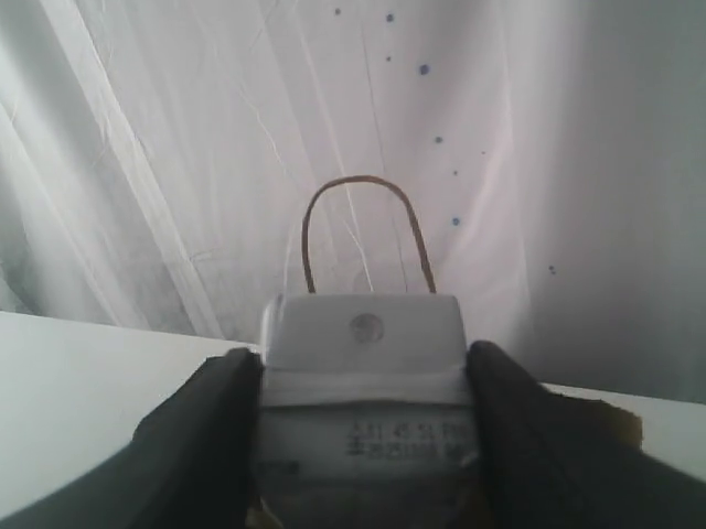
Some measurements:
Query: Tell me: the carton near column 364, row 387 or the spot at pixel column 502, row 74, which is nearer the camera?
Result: the carton near column 364, row 387
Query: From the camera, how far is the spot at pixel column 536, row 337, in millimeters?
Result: 667 millimeters
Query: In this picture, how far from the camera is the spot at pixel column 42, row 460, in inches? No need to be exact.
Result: 25 inches
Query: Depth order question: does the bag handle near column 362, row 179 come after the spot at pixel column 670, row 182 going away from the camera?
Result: yep
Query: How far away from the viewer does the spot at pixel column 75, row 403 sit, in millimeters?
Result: 714 millimeters
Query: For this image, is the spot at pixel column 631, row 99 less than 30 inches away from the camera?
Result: yep
